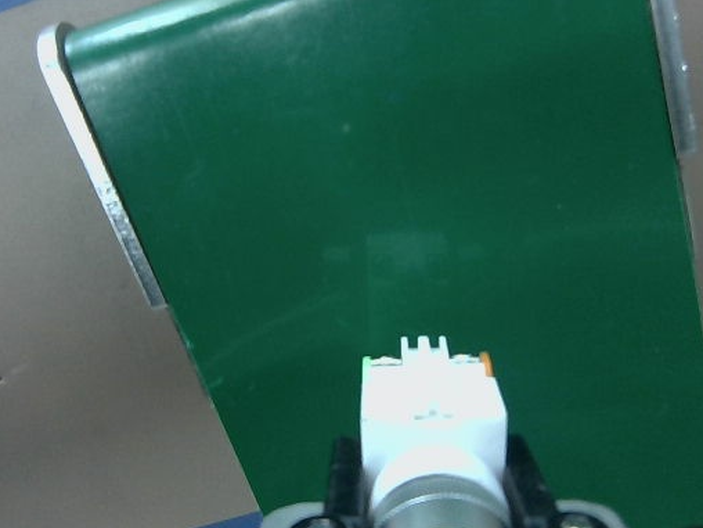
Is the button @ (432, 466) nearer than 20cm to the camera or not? Yep.
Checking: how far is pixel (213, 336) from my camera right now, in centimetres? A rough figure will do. 19cm.
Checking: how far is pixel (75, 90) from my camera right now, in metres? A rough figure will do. 0.17m.
